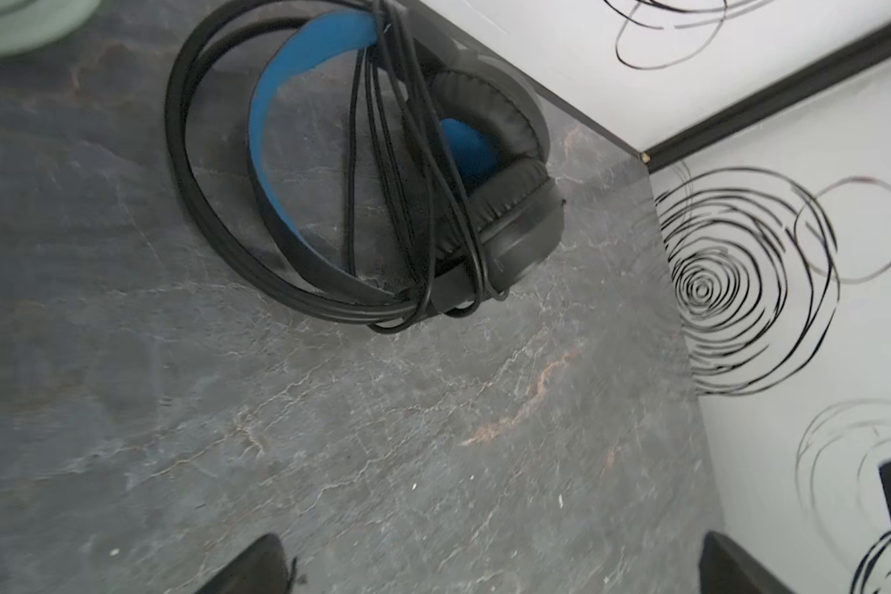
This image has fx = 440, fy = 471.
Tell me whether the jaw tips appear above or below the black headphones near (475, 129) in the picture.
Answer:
below
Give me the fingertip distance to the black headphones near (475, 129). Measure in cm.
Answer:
23.2 centimetres
